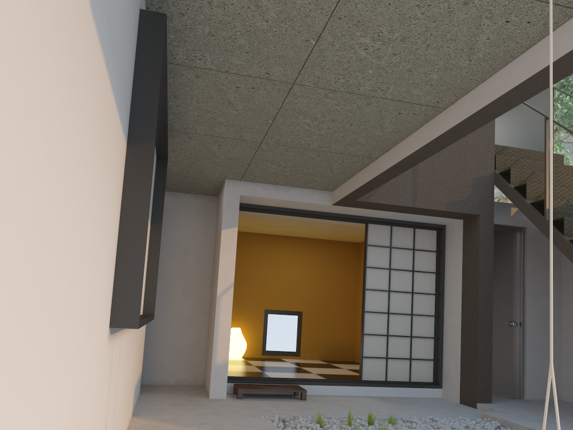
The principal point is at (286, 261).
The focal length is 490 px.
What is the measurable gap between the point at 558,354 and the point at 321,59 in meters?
4.84

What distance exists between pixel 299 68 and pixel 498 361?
4.39 meters

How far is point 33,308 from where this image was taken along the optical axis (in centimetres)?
80

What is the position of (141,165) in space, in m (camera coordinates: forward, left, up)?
(1.94, 0.57, 0.38)

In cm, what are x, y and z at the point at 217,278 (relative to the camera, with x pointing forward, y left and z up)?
(494, 69, -17)

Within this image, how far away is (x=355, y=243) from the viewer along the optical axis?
8677 millimetres

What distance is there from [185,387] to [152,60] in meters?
4.08

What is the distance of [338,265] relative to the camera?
8569 mm

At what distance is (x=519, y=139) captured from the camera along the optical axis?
6804 millimetres

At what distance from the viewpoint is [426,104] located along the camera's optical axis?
3.05m

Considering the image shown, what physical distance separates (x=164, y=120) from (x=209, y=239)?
275 cm

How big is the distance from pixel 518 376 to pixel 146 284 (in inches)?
172

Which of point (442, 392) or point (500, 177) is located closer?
point (500, 177)

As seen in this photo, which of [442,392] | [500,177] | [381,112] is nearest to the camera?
[381,112]

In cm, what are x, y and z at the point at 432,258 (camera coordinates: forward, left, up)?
(601, -178, 3)

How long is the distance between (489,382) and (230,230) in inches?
122

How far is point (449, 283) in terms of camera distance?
5786mm

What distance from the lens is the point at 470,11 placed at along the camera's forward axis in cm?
213

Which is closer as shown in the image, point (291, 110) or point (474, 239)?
point (291, 110)

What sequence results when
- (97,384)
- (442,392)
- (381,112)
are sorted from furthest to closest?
(442,392) > (381,112) > (97,384)

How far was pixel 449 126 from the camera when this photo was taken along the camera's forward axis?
3.05 m

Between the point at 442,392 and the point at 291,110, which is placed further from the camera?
the point at 442,392

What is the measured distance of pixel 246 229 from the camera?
800 cm
